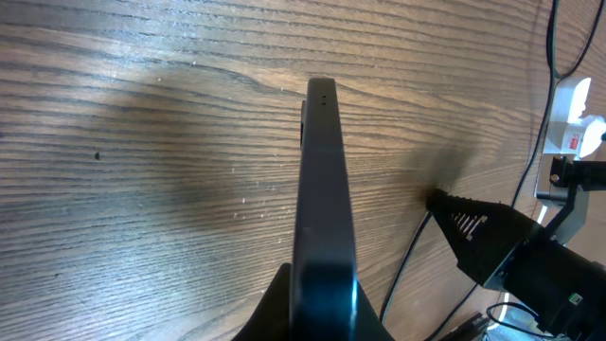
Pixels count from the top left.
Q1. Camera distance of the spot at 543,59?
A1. The depth is 39.4 centimeters.

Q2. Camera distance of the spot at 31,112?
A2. The depth is 12.7 centimeters.

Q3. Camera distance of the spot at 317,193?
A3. The depth is 6.7 centimeters.

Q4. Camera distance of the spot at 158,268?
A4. The depth is 18.0 centimeters.

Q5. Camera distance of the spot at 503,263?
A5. The depth is 24.2 centimeters.

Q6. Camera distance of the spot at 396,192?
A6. The depth is 29.5 centimeters.

